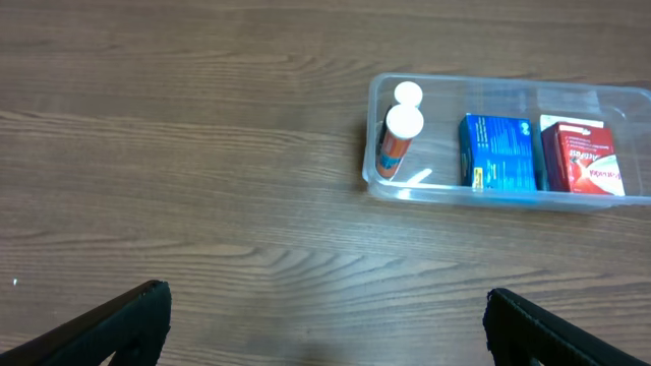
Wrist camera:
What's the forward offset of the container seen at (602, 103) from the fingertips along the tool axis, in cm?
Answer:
31.0 centimetres
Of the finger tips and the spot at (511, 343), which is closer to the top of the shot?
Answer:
the finger tips
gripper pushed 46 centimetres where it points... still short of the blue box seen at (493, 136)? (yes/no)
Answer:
no
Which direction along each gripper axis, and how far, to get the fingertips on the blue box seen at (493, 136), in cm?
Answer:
21.0 centimetres to the right, 5.7 centimetres down, 32.8 centimetres forward
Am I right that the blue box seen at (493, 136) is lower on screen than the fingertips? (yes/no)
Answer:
no
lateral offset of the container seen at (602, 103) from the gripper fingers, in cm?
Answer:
31.8 centimetres to the right
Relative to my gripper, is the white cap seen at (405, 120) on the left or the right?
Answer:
right
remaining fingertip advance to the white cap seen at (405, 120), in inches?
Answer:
9.0 inches
